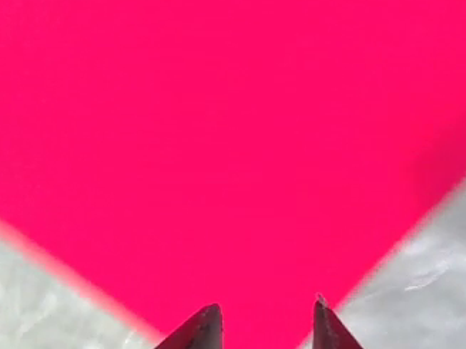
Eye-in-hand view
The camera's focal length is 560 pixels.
distance left right from fingers to the red cloth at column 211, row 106 in inches?
1.1 inches to the left
Distance from the jaw tips to the red cloth along the approach axis in inches?
roughly 4.6 inches
